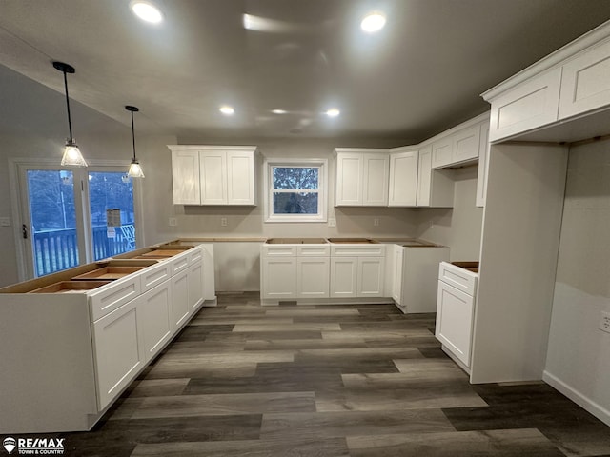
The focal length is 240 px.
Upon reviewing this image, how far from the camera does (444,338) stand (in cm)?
229

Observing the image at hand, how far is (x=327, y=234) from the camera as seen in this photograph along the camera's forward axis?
157 inches

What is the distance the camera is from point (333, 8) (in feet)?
4.16

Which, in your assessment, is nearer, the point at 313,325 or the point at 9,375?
the point at 9,375

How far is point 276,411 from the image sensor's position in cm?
164

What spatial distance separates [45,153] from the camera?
364 centimetres

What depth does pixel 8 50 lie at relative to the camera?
1675 millimetres

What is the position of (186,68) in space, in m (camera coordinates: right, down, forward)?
(-0.93, -1.26, 1.85)

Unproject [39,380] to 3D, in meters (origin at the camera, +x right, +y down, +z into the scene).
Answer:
(-1.61, 0.92, 1.43)

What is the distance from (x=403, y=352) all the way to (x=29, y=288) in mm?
3006

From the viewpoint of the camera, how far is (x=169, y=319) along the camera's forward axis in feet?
7.70

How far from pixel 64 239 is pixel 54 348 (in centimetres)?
344

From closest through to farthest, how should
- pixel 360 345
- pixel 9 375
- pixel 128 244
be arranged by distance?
pixel 9 375 → pixel 360 345 → pixel 128 244

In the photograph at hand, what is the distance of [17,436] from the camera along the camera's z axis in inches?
57.1

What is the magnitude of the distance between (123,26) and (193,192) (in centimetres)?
231

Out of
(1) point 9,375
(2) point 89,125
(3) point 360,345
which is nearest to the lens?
(1) point 9,375

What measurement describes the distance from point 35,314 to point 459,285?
9.99ft

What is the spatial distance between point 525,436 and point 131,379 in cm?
272

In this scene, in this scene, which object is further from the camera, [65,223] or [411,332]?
[65,223]

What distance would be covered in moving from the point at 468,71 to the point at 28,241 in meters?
6.14

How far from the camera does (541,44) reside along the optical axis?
1565mm

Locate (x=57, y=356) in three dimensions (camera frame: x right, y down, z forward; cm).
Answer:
(-149, 77, 142)
